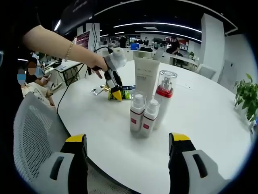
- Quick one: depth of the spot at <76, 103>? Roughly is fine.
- About 35 centimetres from the camera.
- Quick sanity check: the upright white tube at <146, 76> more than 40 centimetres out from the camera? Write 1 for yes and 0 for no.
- 0
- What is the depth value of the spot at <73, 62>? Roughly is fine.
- 55 centimetres from the camera.
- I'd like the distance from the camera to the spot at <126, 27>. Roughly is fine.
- Estimated at 417 centimetres.
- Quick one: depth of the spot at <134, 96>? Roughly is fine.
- 18 centimetres or so.
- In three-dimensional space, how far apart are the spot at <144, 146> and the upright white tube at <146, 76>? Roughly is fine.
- Roughly 18 centimetres in a straight line.
